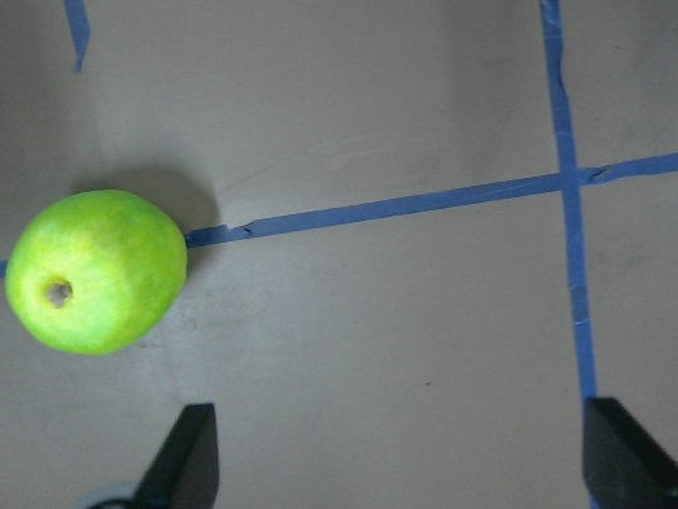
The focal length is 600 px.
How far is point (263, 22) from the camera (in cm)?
31.0
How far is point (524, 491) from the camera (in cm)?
36.9
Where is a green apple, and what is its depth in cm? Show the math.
Position in the image: (96, 269)
Edges: (38, 214), (151, 327)
Apparent span = √((151 - 38)² + (327 - 214)²) = 160 px
Real span ≈ 7.4 cm
Depth = focal length · real span / apparent span = 600 · 7.4 / 160 = 27.8 cm
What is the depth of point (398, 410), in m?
0.358
